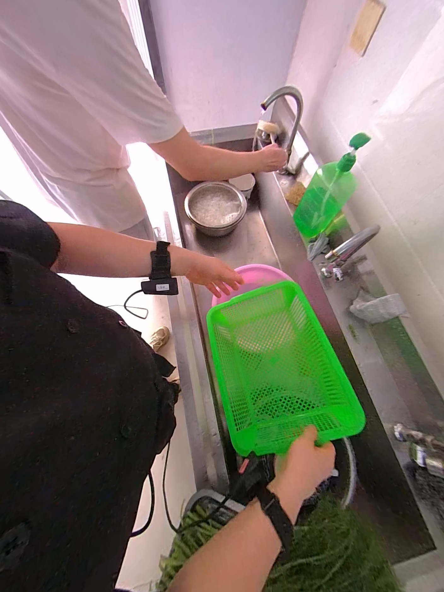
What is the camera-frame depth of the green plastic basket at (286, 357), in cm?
52.9
